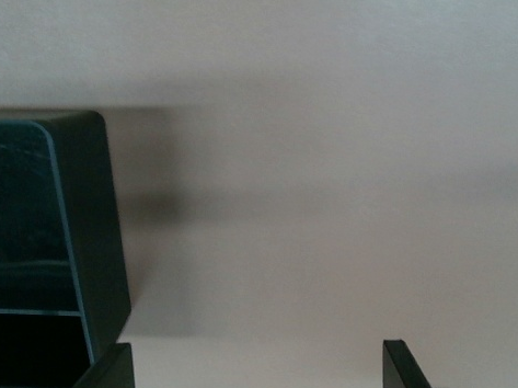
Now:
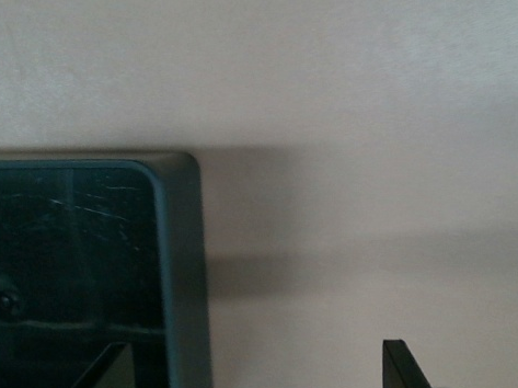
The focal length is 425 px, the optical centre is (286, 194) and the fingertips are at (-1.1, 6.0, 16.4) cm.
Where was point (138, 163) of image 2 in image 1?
[38, 121]
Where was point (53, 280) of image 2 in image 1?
[6, 203]
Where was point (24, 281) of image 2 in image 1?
out of view
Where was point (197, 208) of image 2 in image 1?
[103, 154]
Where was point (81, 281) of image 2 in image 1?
[26, 204]
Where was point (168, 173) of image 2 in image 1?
[62, 131]
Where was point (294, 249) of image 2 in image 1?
[188, 190]
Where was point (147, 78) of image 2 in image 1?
[62, 55]
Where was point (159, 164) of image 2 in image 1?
[55, 124]
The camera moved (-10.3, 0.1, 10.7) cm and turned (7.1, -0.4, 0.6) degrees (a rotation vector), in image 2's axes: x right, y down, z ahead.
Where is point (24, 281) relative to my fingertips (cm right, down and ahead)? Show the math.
In image 1: out of view, so can't triangulate
Depth: about 29.2 cm
Right of the camera: about -18.2 cm
Down from the camera: about 6.0 cm
Offset = (right, down, depth) - fingertips = (-18.2, 6.0, 29.2) - (-1.1, 6.0, 16.4) = (-17.1, 0.0, 12.8) cm
Would closing now pinch that exact spot? no
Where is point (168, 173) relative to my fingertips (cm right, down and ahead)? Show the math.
In image 1: (62, 131)
Lens distortion: small
Without the rotation = (62, 131) rotated by (-7.1, 0.4, -0.6) degrees = (68, 187)
Disparity in x = 68 - 168 = -100 px
Pixels from centre = 68 - 286 = -218 px
Depth = (focal length * move right - pixels from centre * move ahead) / disparity = (425 * (-10.3) - (-218) * 10.7) / (-100) = (-4377.5 - (-2332.6)) / (-100) = -2044.9 / (-100) = 20.4 cm
Right of the camera = (x - centre x) * depth / focal length = (168 - 286) * 20.4 / 425 = -5.7 cm
Down from the camera = (y - centre y) * depth / focal length = (173 - 194) * 20.4 / 425 = -1.0 cm
Offset = (right, down, depth) - fingertips = (-5.7, -1.0, 20.4) - (-1.1, 6.0, 16.4) = (-4.6, -7.0, 4.0) cm
Would closing now pinch that exact spot? no
